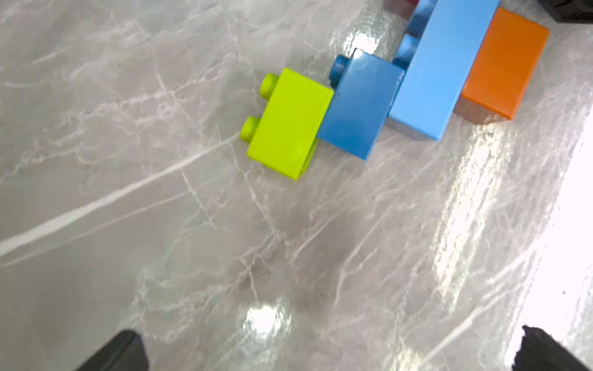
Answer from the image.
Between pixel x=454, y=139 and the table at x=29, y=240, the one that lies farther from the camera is the table at x=29, y=240.
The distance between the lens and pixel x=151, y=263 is 17.6 centimeters.
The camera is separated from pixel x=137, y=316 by 17.9 centimeters.
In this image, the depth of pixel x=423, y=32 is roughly 13.1 centimeters.
